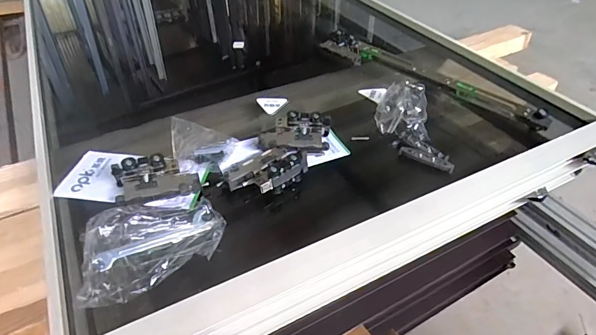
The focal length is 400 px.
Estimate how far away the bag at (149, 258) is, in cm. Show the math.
Edge pixels: (82, 249), (224, 231)
True size ≈ 13.5 cm
Size in pixels = √((224 - 82)² + (249 - 231)²) = 143 px
Depth = focal length × true size / size in pixels = 400 × 13.5 / 143 = 37.8 cm
